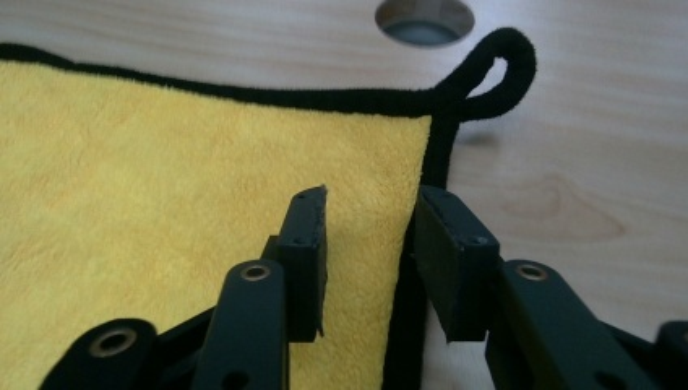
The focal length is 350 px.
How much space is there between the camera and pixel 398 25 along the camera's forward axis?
18.3 cm

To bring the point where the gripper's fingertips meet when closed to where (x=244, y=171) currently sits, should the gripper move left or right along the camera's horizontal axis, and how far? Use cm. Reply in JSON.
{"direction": "left", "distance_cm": 4.7}

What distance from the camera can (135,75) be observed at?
168 mm

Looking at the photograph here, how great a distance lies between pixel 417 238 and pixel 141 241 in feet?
0.312

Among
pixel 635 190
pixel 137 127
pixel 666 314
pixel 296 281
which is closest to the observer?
pixel 296 281

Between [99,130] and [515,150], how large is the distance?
0.565 feet

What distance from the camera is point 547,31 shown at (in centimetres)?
17.2

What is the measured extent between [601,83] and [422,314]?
137 millimetres

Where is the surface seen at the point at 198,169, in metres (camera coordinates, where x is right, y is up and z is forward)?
(-0.057, 0.010, 0.138)

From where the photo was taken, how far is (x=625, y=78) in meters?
0.154

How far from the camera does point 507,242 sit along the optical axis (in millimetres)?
118

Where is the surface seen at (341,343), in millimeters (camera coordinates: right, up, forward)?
(0, -37, 88)

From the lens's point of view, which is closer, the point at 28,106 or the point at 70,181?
the point at 70,181

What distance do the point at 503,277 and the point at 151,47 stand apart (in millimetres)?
192

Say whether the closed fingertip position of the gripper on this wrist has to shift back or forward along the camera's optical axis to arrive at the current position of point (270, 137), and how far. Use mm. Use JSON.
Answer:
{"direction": "forward", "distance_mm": 33}

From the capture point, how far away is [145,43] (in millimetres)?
180

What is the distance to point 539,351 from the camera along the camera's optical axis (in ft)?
0.168

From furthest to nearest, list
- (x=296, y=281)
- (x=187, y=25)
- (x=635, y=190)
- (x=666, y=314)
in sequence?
(x=187, y=25), (x=635, y=190), (x=666, y=314), (x=296, y=281)

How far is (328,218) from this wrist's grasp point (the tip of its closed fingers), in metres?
0.014

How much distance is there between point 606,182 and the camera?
0.127m

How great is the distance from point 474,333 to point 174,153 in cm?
12.7

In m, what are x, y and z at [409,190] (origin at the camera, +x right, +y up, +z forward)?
(0.022, 0.001, 0.118)

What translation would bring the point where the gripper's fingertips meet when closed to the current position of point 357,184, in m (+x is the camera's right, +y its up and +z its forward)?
(-0.003, 0.010, 0.019)

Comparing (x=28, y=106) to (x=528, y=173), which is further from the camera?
(x=28, y=106)

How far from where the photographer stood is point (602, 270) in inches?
4.37

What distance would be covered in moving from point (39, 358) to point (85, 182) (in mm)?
63

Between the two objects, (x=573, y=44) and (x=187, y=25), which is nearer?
(x=573, y=44)
